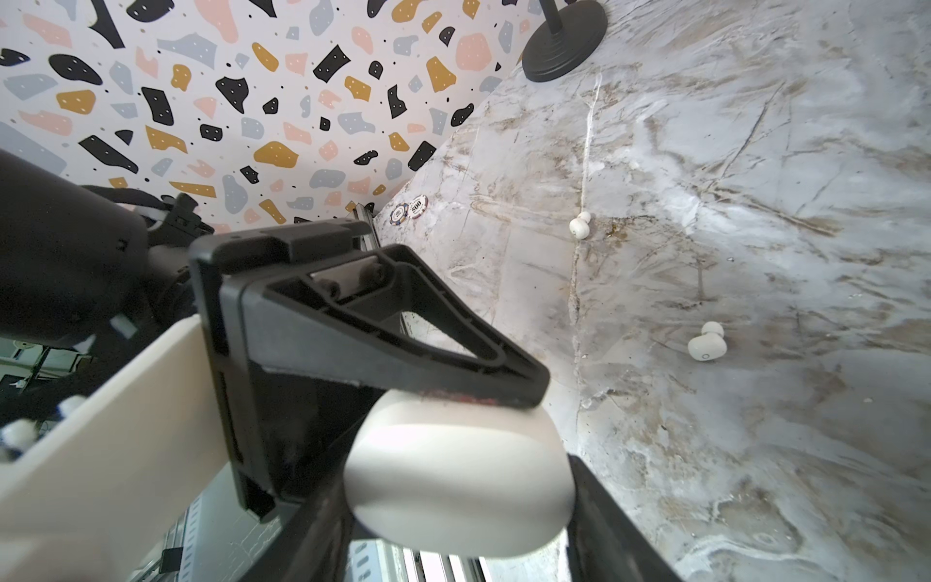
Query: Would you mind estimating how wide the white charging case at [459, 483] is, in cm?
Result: 4.0cm
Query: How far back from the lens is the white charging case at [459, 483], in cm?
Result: 8.0cm
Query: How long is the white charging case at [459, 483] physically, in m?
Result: 0.057m
